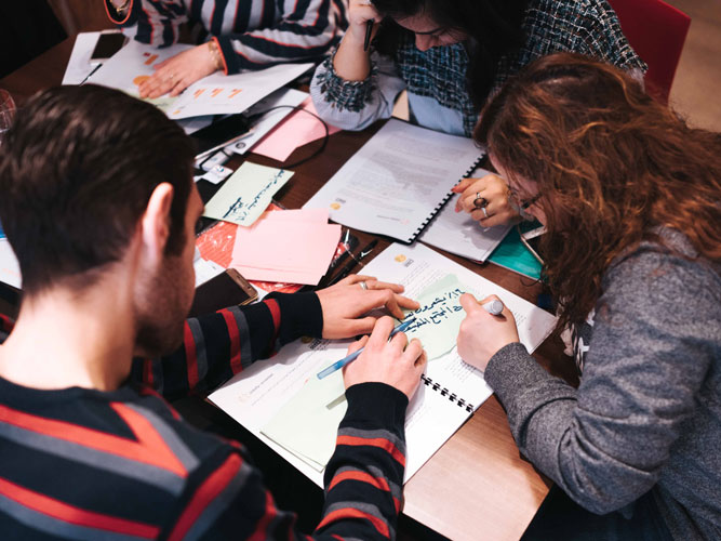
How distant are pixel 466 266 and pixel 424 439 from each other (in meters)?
0.39

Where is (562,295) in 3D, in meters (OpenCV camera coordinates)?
(0.32, 0.04, 1.04)

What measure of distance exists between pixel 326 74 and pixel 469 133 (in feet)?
1.22

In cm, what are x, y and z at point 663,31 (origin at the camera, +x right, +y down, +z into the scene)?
(68, -54, 148)

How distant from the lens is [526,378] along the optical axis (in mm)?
1036

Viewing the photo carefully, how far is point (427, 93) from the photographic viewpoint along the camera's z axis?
5.21ft

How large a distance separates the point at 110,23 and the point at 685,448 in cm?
223

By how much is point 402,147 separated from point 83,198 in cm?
93

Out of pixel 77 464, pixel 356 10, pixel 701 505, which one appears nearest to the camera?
pixel 77 464

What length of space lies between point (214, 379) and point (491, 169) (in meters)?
0.75

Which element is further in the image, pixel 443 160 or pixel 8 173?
pixel 443 160

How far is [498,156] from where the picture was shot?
3.42 ft

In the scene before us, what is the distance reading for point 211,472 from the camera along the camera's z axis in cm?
70

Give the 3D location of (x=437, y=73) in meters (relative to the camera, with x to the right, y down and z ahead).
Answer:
(0.18, -0.46, 1.56)

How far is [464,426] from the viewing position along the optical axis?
1056 mm

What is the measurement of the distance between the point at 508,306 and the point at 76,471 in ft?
2.54

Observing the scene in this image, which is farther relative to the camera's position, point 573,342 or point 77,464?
point 573,342

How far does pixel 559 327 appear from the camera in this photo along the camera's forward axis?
1.09 m

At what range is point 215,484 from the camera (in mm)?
698

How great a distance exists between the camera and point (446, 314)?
1208mm

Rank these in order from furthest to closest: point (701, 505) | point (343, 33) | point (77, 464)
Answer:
point (343, 33) → point (701, 505) → point (77, 464)

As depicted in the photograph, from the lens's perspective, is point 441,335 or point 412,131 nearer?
point 441,335

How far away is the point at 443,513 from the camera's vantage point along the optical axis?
96cm
